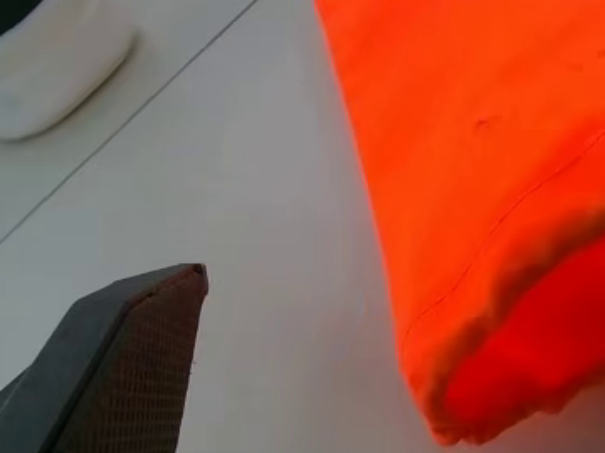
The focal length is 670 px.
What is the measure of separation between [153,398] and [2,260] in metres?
0.19

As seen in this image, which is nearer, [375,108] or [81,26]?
[375,108]

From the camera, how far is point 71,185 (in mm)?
262

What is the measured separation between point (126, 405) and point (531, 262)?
2.16 inches

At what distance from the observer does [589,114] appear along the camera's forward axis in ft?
0.32

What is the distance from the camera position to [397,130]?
167 millimetres

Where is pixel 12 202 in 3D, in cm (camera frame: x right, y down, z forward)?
(-11.5, -1.0, 27.5)

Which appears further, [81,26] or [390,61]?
[81,26]

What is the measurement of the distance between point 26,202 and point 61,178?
1.7 cm

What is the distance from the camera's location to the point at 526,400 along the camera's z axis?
0.10m

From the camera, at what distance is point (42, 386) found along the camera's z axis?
67mm

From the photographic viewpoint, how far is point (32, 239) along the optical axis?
25.1 cm

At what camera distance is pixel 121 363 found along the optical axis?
72 mm

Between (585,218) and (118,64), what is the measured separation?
0.860ft

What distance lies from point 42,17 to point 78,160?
6.3cm

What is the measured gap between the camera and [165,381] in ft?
0.28

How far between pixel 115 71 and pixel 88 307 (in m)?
0.25

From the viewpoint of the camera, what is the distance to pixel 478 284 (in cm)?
9.3

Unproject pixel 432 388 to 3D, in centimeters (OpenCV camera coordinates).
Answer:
(1.9, 2.4, 9.7)

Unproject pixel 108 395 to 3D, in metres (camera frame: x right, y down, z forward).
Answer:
(-0.020, 0.017, 0.069)
